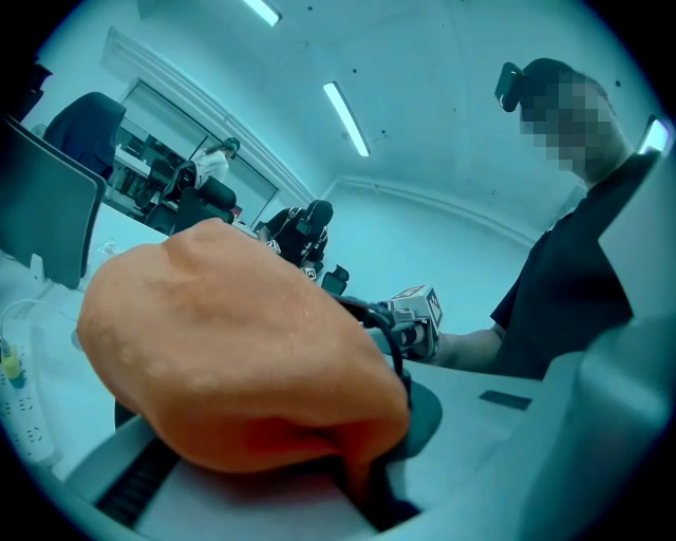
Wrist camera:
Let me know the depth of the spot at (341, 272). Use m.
approx. 2.242 m
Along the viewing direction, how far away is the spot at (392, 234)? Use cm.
approx. 239.0 cm
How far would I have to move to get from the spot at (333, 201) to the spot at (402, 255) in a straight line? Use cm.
approx. 182.4 cm
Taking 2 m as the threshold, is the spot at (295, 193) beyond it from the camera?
yes
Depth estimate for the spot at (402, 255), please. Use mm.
approx. 2225 mm
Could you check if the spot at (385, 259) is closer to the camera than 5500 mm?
yes
